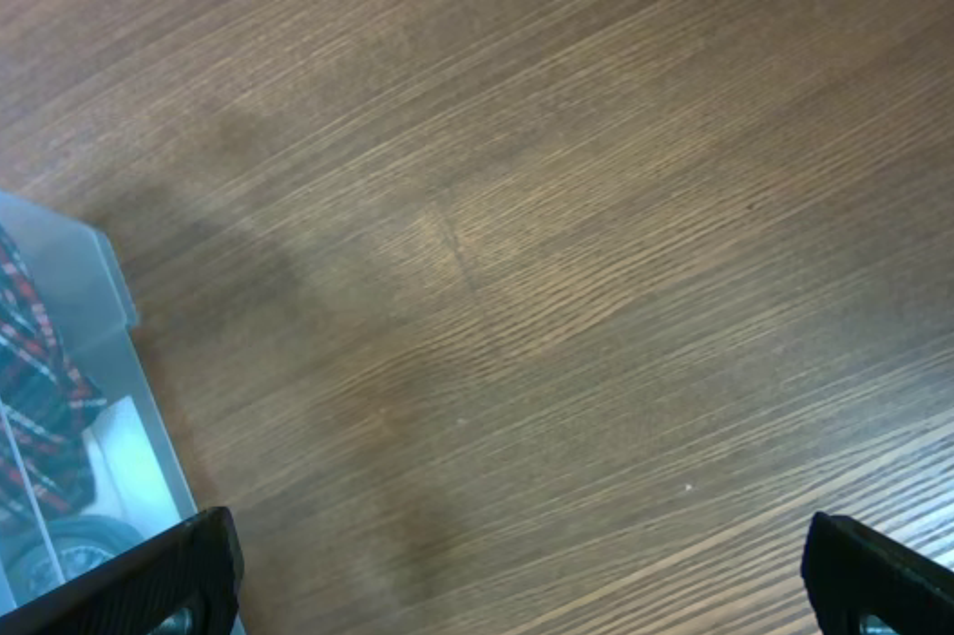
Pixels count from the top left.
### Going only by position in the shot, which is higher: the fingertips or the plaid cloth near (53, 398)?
the plaid cloth near (53, 398)

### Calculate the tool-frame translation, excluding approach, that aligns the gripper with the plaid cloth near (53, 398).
23.0 cm left; 7.6 cm down

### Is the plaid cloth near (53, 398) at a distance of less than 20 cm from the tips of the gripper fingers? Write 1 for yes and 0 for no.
0

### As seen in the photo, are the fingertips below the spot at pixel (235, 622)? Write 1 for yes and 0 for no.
0

